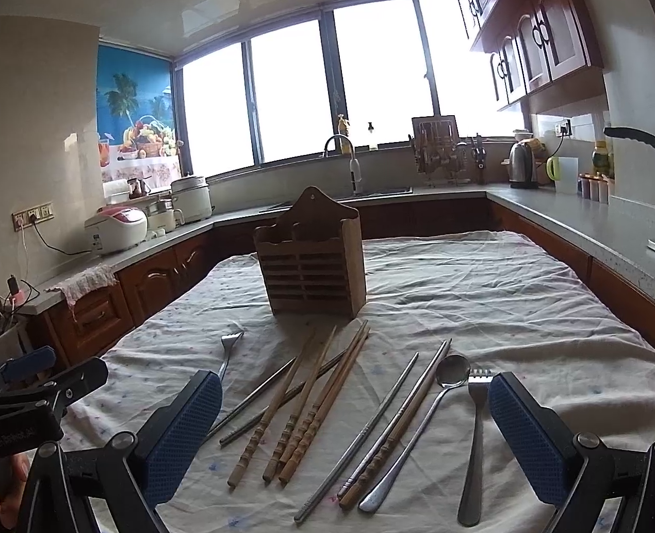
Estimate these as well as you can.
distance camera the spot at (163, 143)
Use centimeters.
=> I'd say 200.8 cm.
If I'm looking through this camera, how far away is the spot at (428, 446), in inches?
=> Depth: 7.7 in.
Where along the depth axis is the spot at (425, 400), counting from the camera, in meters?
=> Roughly 0.246 m from the viewpoint.
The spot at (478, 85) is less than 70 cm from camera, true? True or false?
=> false
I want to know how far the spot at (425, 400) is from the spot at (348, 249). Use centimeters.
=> I get 21.9 cm.
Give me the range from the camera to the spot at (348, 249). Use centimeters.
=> Roughly 40.8 cm.
